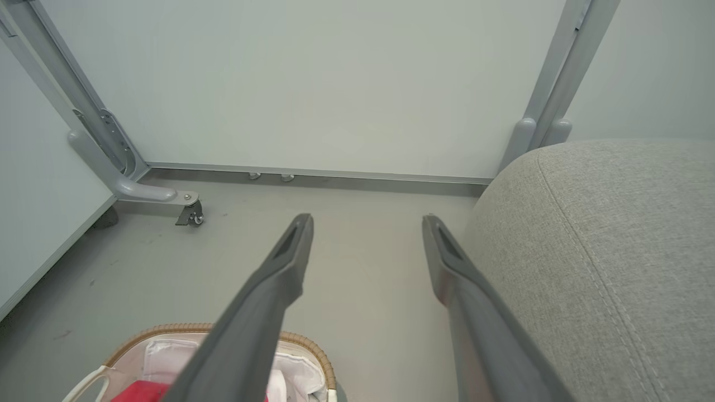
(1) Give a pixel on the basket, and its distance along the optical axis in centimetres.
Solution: <301, 343>, 31.9 cm
